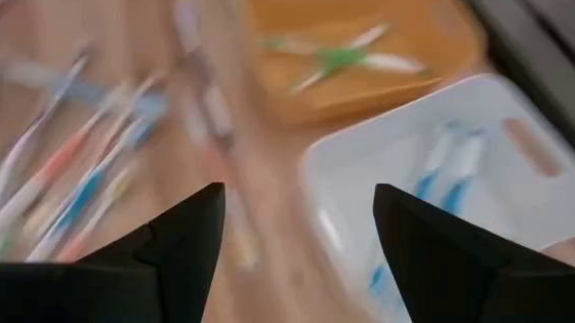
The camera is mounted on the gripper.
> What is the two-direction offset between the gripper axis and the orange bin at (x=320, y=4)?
45 mm right, then 67 mm up
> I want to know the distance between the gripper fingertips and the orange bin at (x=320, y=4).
roughly 308 mm
